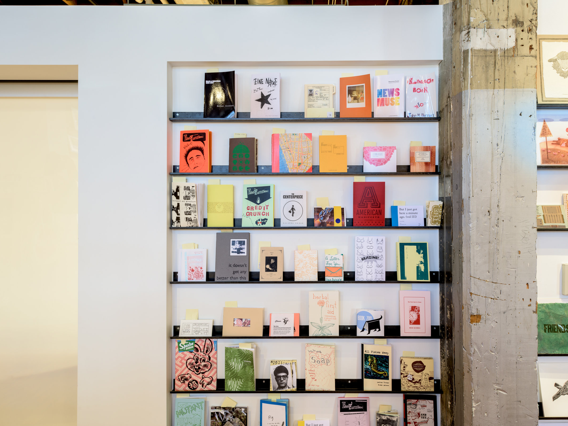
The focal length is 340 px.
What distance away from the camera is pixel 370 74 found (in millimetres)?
2316

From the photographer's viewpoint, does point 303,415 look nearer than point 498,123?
No

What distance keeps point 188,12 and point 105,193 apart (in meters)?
1.29

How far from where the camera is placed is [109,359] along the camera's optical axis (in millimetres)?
2252

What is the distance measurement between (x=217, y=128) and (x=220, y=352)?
1535 mm

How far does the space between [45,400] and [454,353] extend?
9.24 ft

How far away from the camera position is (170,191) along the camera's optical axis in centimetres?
232

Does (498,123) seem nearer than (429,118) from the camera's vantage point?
Yes

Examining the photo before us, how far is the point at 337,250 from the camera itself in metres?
2.32

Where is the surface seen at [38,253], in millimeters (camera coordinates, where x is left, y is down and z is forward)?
(1770, 295, 2543)

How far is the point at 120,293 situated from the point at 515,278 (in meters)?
2.39

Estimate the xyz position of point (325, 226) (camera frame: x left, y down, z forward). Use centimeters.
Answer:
(-27, 9, 225)

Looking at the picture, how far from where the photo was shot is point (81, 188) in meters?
2.29

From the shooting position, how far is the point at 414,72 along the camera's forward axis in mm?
2295

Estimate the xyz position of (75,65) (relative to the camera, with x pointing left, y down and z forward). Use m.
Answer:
(1.36, -0.96, 2.29)

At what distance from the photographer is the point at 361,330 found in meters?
2.25

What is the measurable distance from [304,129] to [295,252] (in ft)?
2.79

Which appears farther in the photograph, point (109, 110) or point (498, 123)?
point (109, 110)

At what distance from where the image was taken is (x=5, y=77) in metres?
2.47

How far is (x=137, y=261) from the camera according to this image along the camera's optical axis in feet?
7.42

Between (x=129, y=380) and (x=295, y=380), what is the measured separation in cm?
107
